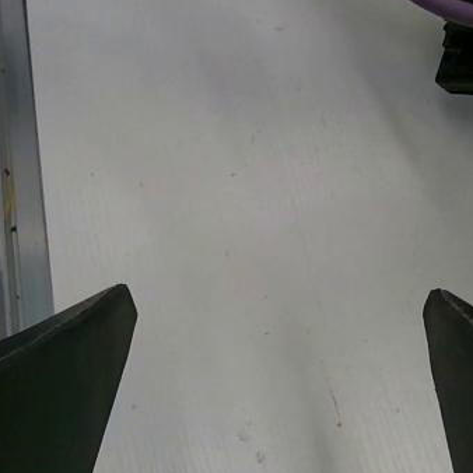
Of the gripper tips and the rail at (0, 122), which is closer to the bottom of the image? the gripper tips
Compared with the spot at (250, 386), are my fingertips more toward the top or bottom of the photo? top
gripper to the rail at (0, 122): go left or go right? left
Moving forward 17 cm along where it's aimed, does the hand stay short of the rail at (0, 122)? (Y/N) Y
